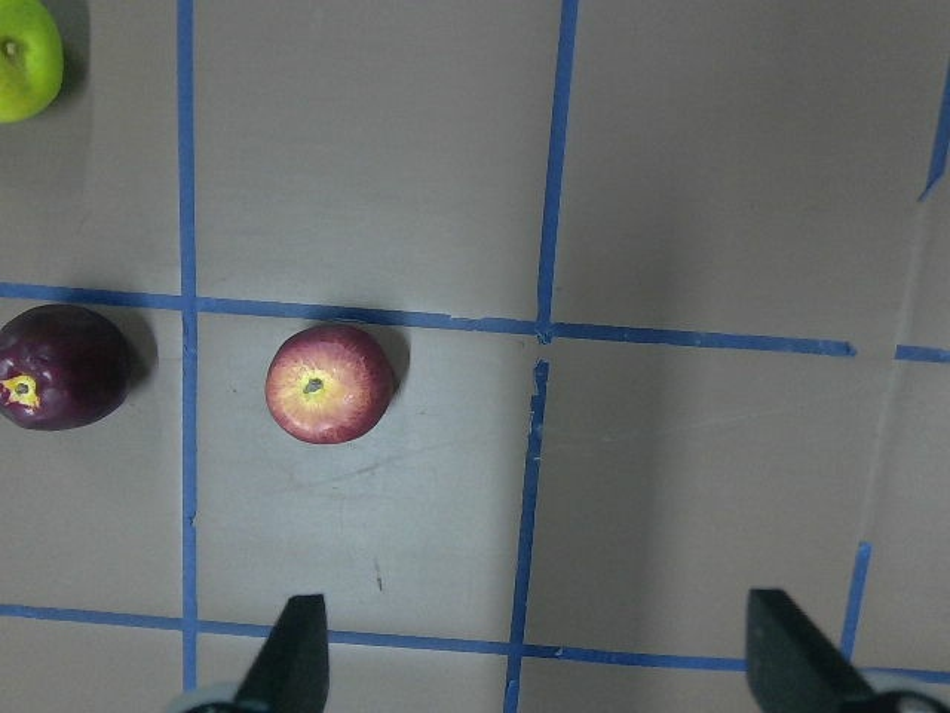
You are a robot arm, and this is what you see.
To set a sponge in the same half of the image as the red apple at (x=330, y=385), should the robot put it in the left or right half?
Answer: Left
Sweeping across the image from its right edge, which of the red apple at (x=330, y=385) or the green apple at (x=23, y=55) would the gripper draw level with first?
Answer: The red apple
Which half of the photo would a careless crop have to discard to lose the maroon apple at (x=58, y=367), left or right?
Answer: Left
